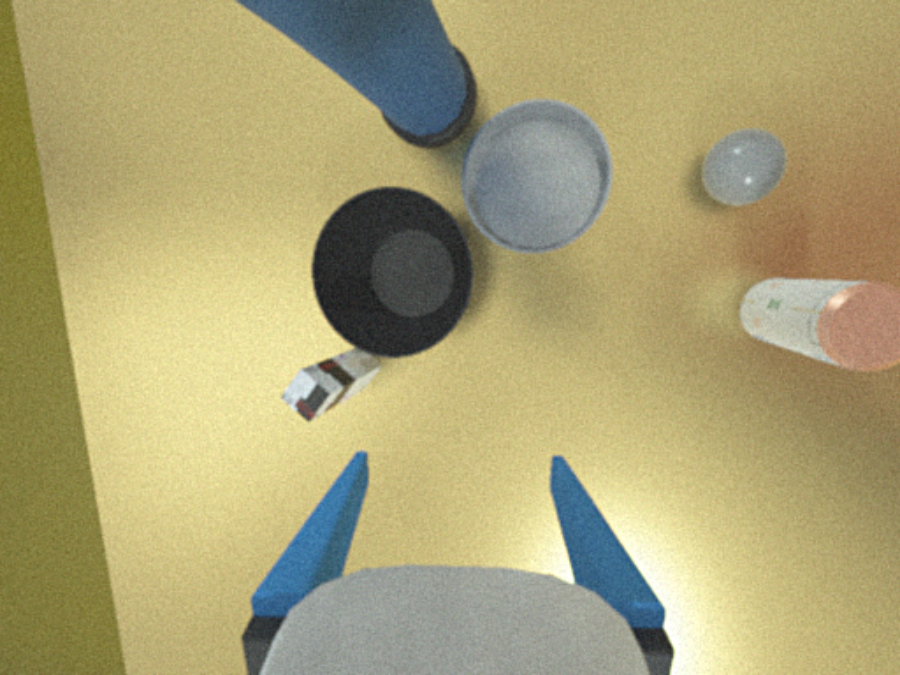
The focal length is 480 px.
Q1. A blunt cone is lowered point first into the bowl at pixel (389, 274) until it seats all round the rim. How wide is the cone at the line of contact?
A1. 14.0 centimetres.

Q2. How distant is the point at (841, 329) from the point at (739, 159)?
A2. 14.5 centimetres.

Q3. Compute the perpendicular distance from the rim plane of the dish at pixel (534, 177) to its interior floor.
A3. 3.5 centimetres.

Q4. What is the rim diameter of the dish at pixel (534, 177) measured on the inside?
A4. 11.7 centimetres.

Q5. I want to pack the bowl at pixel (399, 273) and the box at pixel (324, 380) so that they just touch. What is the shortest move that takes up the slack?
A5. 2.1 centimetres.

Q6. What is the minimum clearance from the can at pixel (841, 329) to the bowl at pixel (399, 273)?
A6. 22.2 centimetres.

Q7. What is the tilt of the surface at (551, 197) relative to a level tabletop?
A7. 0 deg.

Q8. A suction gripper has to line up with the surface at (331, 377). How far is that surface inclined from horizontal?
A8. 90 deg.

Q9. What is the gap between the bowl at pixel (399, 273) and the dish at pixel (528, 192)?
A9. 1.2 centimetres.

